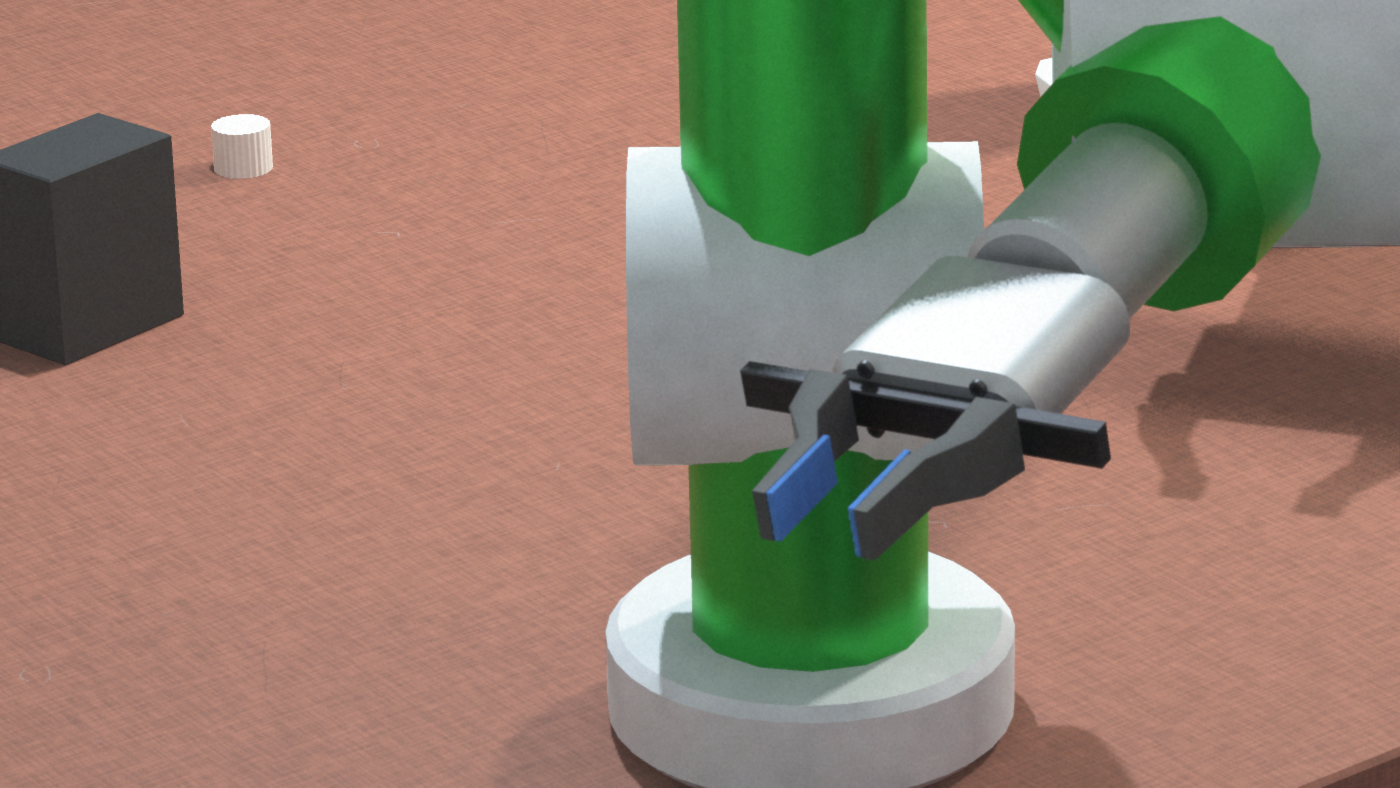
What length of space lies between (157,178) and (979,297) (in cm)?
64.3

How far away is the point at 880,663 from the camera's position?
59.29 inches

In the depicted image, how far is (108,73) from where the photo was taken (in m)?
2.134

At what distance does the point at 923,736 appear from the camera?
1.491m

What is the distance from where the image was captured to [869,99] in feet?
4.704

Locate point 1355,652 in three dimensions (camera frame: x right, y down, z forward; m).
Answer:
(0.218, 0.086, 1.583)

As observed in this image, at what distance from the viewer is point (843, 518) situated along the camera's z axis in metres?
1.483

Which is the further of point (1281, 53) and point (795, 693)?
point (795, 693)

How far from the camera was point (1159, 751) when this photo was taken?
4.993 feet

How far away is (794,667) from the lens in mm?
1502

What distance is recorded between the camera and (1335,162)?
1.337m

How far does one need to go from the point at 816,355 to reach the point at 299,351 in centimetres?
43.5

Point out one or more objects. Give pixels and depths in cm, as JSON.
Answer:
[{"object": "cap", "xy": [242, 146], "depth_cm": 200.4}]

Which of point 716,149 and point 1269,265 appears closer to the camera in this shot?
point 716,149

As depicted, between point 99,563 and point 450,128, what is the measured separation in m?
0.441

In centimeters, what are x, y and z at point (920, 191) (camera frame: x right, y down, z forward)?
(6.7, -6.2, 145.6)

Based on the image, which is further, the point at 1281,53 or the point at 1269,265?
the point at 1269,265

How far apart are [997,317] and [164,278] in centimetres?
66.7
